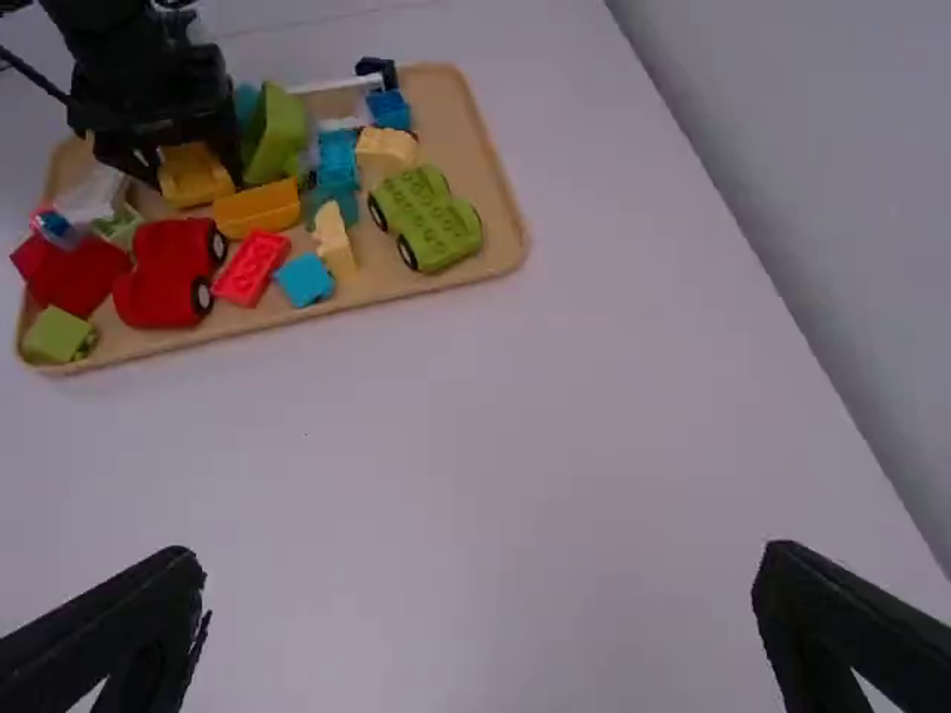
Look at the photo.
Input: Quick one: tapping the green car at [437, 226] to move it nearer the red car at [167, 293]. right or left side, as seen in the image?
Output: right
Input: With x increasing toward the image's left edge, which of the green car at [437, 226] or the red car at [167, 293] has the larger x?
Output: the red car
